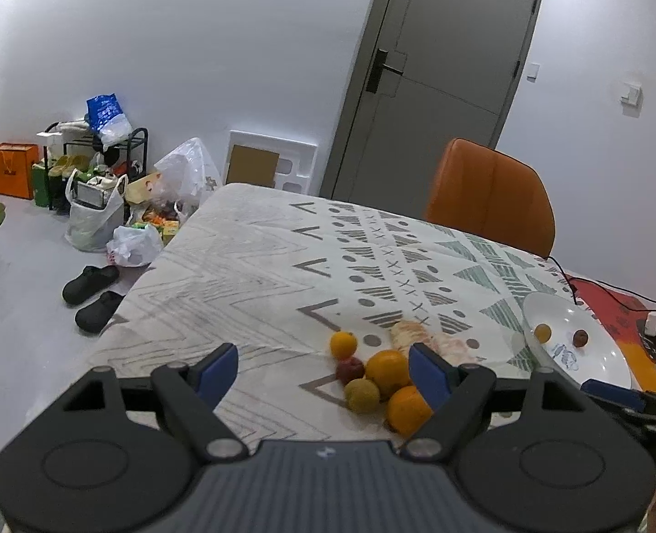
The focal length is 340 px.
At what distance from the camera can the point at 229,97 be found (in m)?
1.504

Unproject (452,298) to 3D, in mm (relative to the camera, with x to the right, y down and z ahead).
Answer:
(158, 40, 413)

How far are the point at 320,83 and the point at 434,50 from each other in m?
0.613

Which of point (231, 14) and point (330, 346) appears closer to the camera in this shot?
point (330, 346)

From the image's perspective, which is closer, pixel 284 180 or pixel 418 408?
pixel 418 408

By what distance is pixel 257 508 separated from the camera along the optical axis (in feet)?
0.141

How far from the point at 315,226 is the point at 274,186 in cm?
131.0

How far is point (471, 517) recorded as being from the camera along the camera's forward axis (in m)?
0.039

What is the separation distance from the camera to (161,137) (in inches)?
61.90

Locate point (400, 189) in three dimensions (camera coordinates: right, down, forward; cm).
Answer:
(39.8, -42.5, 180.7)

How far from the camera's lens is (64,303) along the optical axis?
106.9 centimetres

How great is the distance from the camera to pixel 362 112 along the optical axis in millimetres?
1581

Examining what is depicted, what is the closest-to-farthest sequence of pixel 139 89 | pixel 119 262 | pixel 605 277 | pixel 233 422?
pixel 233 422 < pixel 605 277 < pixel 119 262 < pixel 139 89

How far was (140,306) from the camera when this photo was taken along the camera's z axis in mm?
271

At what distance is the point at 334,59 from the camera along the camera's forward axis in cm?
143.4

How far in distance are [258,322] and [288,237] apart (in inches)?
6.69

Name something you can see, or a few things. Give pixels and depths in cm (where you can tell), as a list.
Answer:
- orange chair (491,196): 87.9 cm
- white plate (603,360): 35.5 cm
- yellow-green fruit (361,396): 23.9 cm
- small red fruit (350,368): 26.4 cm
- cable (603,285)

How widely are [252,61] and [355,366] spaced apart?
1.624 meters
